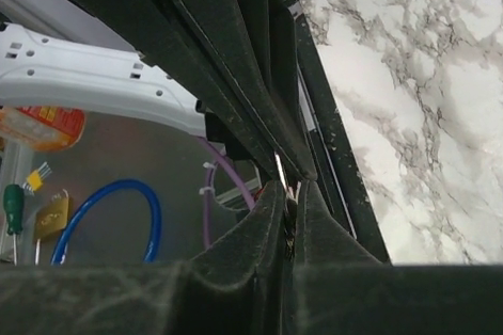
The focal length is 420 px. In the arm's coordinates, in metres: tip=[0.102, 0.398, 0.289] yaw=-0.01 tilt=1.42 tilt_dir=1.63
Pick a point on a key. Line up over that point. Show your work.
Key: pixel (279, 171)
Going straight down, the gripper lands at: (432, 303)
Error right in the image ≈ -0.005 m
Error up in the image ≈ 0.008 m
Image right, in the arm's axes = (cos(yaw), sin(yaw)) = (cos(-0.01), sin(-0.01)) = (1.000, -0.010)
Image up, in the arm's axes = (-sin(yaw), cos(yaw)) = (0.010, 1.000)
Move = error right × image right + error up × image up = -0.005 × (1.000, -0.010) + 0.008 × (0.010, 1.000) = (-0.005, 0.008) m
Target = tip + move = (0.102, 0.398) + (-0.005, 0.008) = (0.097, 0.406) m
Length of the move = √((-0.005)² + 0.008²) = 0.009 m
Lined up already (within 0.02 m)? 0.009 < 0.02, so yes
